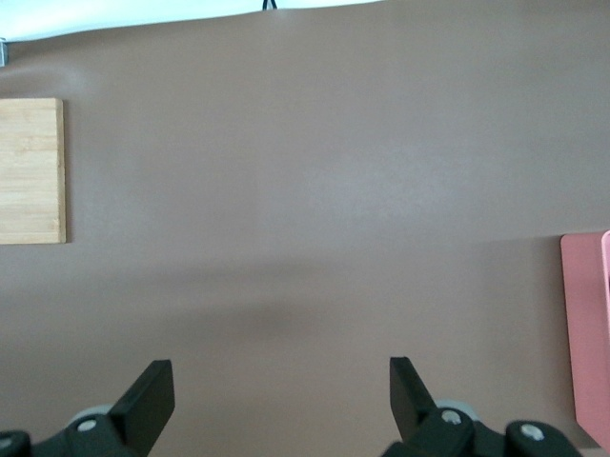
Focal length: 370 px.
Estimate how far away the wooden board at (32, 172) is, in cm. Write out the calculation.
Actual span ≈ 23.6 cm
Edges: (32, 99), (32, 243)
Span in the image = 243 − 99 = 144 px
Depth = focal length × actual span ÷ span in the image = 370 × 23.6 ÷ 144 = 60.6 cm
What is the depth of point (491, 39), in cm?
57.5
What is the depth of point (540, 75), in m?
0.571
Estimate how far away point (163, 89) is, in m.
0.604
